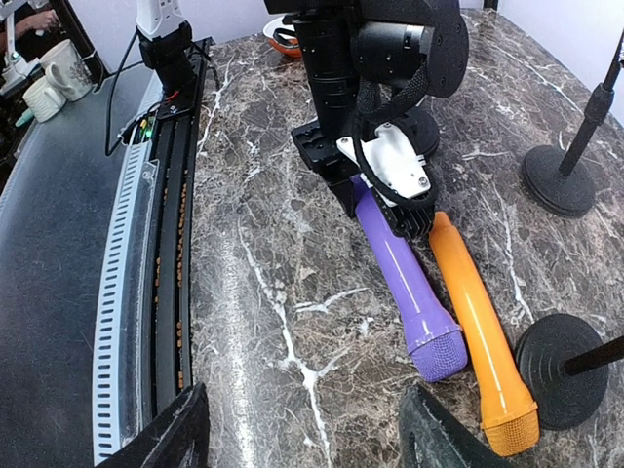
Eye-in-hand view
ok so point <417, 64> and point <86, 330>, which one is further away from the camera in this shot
point <86, 330>
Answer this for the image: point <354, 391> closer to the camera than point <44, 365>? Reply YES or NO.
YES
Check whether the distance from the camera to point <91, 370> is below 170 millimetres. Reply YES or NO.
NO
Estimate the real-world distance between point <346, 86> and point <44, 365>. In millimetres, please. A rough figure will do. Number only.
453
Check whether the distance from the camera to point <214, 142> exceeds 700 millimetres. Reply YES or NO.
NO
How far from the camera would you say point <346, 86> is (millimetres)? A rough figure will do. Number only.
228
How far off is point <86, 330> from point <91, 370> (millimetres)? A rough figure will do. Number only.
50
